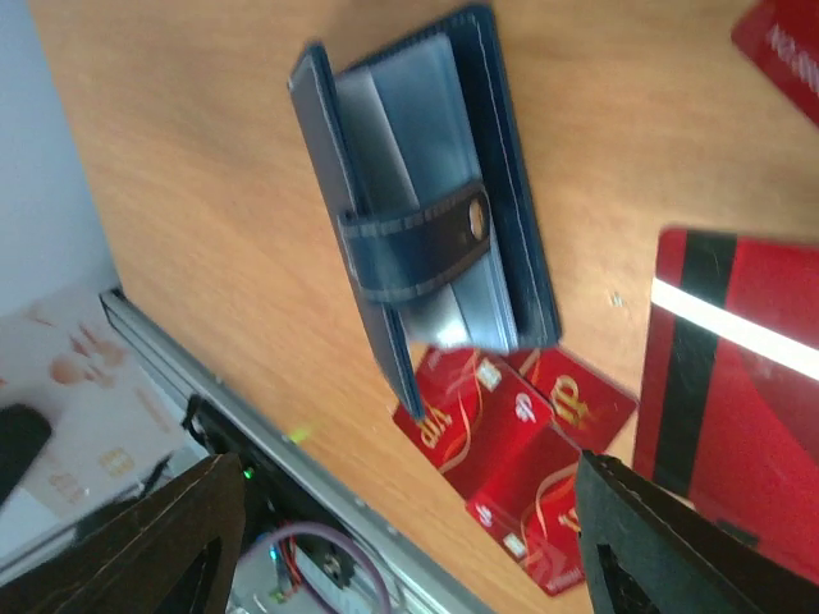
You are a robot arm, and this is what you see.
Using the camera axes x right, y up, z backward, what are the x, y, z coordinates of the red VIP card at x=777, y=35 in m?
(0.072, 0.052, -0.097)
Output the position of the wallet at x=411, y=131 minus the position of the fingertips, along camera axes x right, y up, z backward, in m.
(0.001, 0.087, -0.059)
